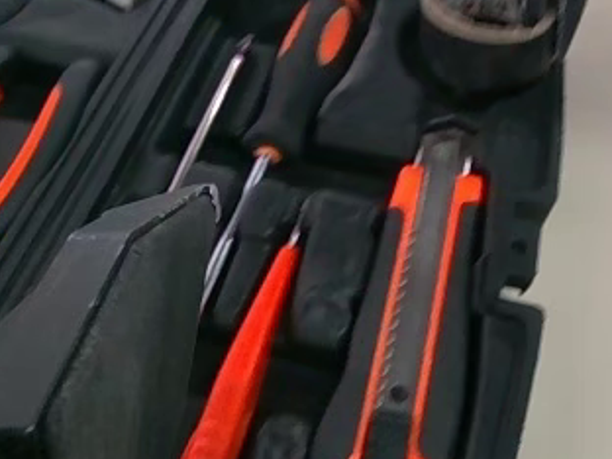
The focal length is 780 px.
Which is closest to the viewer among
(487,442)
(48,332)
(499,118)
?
(48,332)

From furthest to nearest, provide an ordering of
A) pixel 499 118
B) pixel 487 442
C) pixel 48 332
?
pixel 499 118, pixel 487 442, pixel 48 332

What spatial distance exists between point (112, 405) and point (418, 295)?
0.500ft

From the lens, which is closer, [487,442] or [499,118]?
[487,442]

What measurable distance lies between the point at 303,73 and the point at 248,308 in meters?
0.089

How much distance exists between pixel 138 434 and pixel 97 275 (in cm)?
1.6

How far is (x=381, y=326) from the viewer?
21.4 centimetres

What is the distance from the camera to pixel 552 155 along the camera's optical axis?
24.1 cm

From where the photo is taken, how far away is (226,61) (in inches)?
11.39

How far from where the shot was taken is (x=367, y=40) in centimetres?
28.1

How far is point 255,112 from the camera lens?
276 millimetres

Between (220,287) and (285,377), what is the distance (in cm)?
3.3

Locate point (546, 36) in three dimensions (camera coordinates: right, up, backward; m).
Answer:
(0.080, 0.065, -0.250)

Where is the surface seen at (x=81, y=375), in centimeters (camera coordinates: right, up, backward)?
(-1.8, -1.2, -6.7)

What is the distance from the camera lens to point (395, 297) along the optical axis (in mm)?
218

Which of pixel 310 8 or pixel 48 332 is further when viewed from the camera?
pixel 310 8

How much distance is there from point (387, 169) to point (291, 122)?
0.036m

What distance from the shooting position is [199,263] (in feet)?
0.321

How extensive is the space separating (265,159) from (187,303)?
16.4 centimetres

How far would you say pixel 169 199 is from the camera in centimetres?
9.5

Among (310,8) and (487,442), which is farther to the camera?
(310,8)

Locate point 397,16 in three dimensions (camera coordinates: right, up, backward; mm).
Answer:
(34, 80, -287)

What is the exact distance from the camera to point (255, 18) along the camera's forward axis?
11.92 inches
